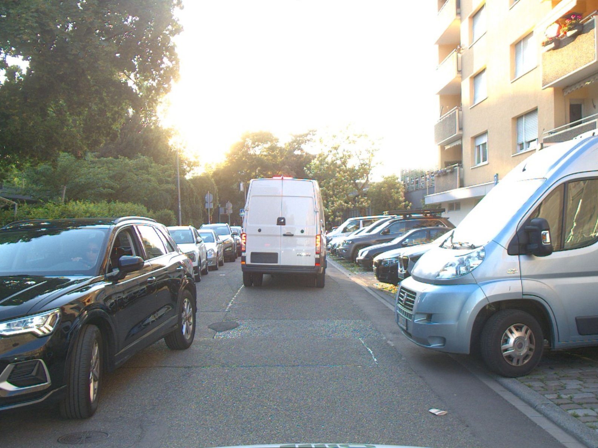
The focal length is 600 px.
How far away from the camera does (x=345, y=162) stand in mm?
65998

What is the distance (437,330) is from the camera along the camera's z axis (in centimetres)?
630

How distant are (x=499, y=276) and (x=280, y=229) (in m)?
8.37

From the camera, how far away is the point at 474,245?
6.59m

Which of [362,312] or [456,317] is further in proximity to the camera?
[362,312]

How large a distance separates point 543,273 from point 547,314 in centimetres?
57

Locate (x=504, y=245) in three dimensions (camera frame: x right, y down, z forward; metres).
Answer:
(2.12, 0.21, 6.25)

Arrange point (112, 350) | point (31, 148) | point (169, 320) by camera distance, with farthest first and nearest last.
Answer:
point (31, 148) > point (169, 320) > point (112, 350)

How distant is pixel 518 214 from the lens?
20.8 ft

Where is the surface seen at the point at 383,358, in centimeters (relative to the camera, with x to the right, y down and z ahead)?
(100, 151, 713)

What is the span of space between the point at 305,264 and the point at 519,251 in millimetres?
8215

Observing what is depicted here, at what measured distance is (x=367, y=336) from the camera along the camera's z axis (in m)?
8.51

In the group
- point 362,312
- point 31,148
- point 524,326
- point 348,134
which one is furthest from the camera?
point 348,134

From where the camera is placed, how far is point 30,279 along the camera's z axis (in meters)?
4.98

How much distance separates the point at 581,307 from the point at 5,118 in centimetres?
1348

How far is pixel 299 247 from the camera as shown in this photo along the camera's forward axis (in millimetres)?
14153

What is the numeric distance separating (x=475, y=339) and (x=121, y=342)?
11.6 feet

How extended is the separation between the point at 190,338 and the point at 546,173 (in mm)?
4581

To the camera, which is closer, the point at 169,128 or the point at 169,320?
the point at 169,320

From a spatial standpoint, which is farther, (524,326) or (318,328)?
(318,328)

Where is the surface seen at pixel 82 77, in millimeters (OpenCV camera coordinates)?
(-5543, -3590, 15393)

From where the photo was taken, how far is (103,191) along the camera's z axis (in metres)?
33.7

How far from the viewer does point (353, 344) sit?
7905 mm
